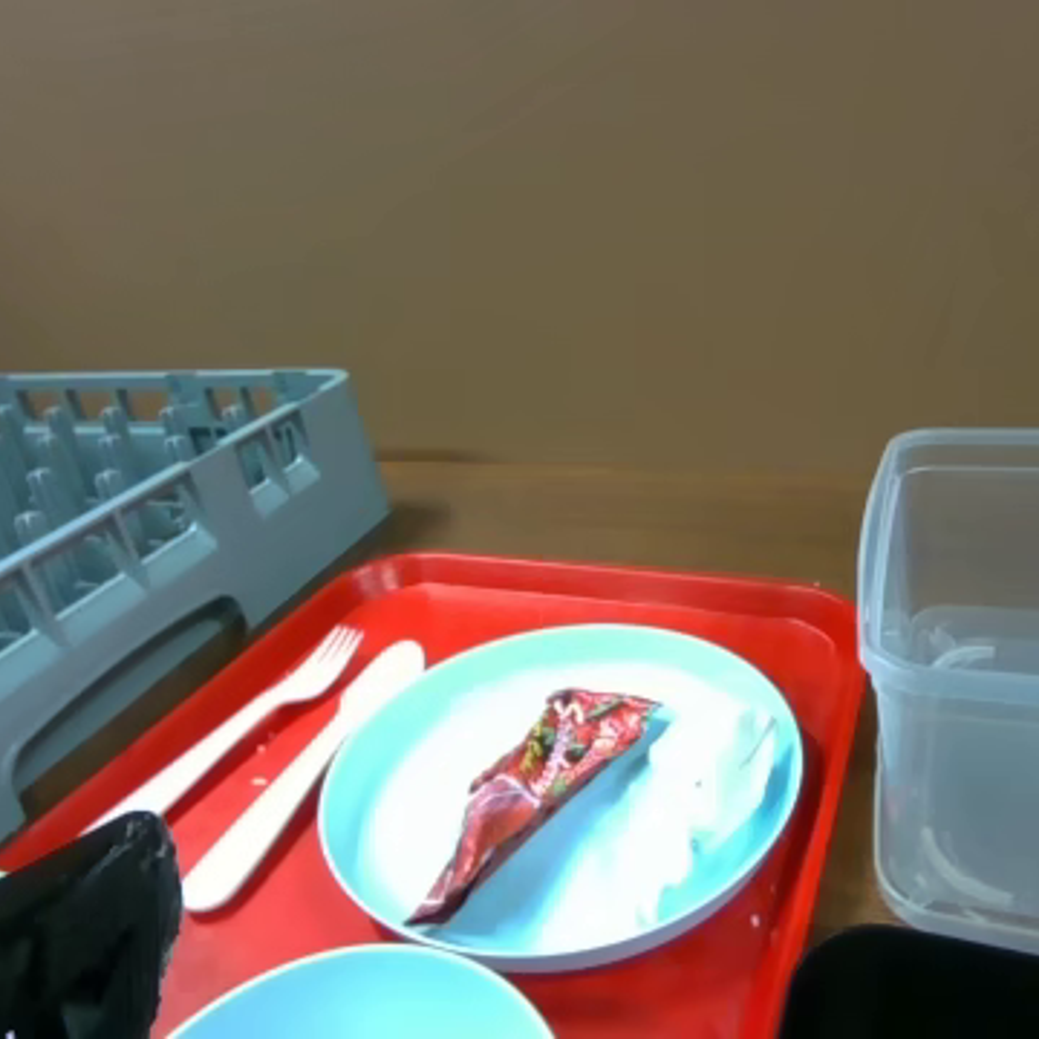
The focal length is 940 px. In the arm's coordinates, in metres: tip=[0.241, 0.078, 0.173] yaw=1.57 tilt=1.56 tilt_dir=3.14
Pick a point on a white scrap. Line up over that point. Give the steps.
White scrap: at (720, 757)
Spot straight below the gripper: below the image
Gap right in the image ~ 0.019 m
Gap up in the image ~ 0.226 m
Image right, in the arm's axes = (cos(yaw), sin(yaw)) = (cos(1.57), sin(1.57)) = (0.001, 1.000)
Image up, in the arm's axes = (-sin(yaw), cos(yaw)) = (-1.000, 0.001)
Move = gap right * image right + gap up * image up = 0.019 * (0.001, 1.000) + 0.226 * (-1.000, 0.001) = (-0.226, 0.019) m
New position = tip + move = (0.241, 0.078) + (-0.226, 0.019) = (0.015, 0.097) m
Distance to move = sqrt((-0.226)**2 + 0.019**2) = 0.227 m
Lined up to begin with (within 0.02 m)? 0.227 >= 0.02, so no
